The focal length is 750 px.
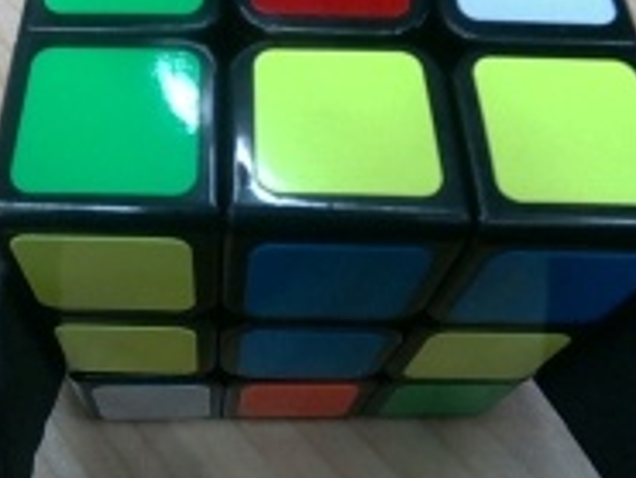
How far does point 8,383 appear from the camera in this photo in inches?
2.41

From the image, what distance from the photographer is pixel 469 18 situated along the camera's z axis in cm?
6.2

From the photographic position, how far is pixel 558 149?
5.7 centimetres

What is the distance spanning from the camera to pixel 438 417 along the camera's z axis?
10.7 cm

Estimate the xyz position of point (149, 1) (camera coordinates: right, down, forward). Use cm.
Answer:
(-1.4, -1.9, 5.9)

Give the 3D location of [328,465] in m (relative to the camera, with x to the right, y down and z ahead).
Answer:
(0.001, 0.030, 0.104)

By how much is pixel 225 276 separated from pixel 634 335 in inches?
1.41

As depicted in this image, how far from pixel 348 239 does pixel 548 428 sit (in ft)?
0.226

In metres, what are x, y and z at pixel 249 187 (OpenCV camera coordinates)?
(-0.005, -0.004, 0.052)

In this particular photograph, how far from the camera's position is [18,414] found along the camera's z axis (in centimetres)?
6.5

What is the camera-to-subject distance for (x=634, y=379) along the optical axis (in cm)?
7.0

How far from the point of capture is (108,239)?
5.2 cm

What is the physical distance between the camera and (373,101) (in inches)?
2.24

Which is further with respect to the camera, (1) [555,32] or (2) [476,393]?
(2) [476,393]

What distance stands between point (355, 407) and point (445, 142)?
51 millimetres

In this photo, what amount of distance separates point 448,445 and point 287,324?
4.9 centimetres

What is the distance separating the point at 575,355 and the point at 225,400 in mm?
39

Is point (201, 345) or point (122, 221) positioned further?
point (201, 345)

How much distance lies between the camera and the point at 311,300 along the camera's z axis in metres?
0.063
